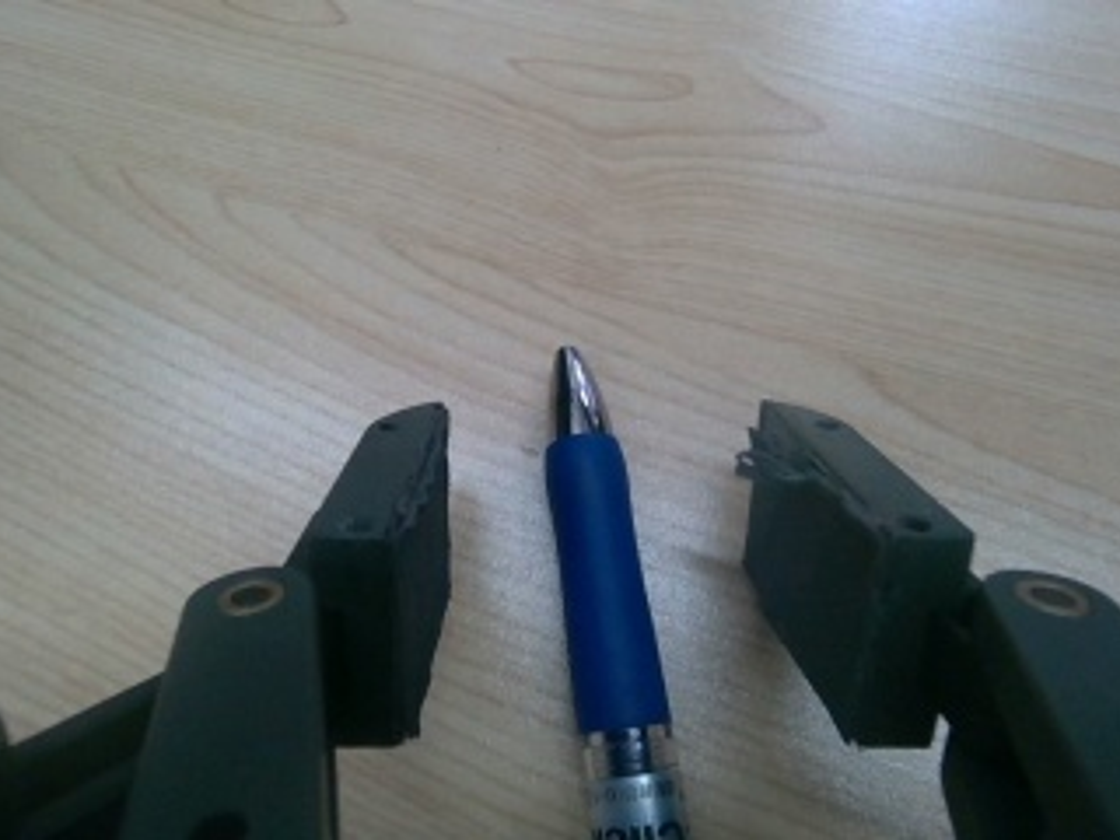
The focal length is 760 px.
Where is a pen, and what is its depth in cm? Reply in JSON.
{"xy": [635, 796], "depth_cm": 8.8}
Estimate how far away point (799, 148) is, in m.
0.139
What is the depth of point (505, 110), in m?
0.147
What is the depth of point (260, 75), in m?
0.154
